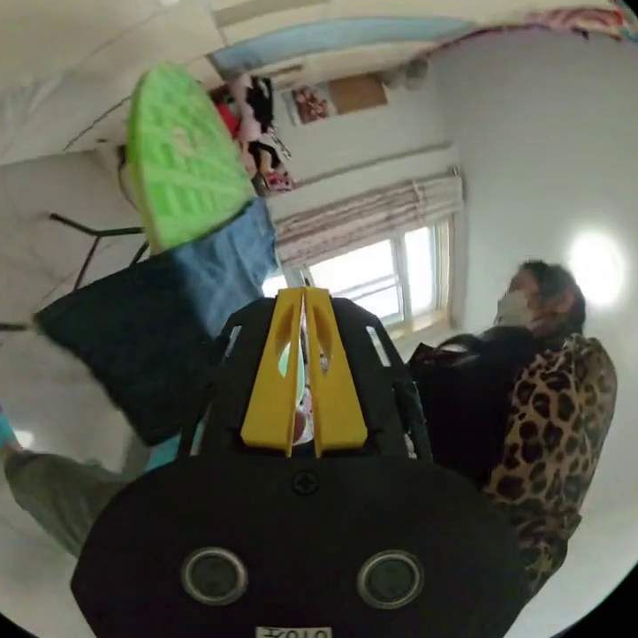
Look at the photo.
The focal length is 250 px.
If you measured from the camera, would the point at (x=347, y=136) or the point at (x=455, y=265) be closer? the point at (x=347, y=136)
Can you estimate how far the point at (x=388, y=246) is from the point at (x=347, y=136)? Round it. 6 feet
Is the point at (x=336, y=117) more distant from the camera than 3 feet? Return a boolean. true
How far away does the point at (x=468, y=123) sit from the point where this was shot? Round it. 6 feet
Between the point at (x=311, y=146) and the point at (x=430, y=263), what's the distance? Round it. 9 feet
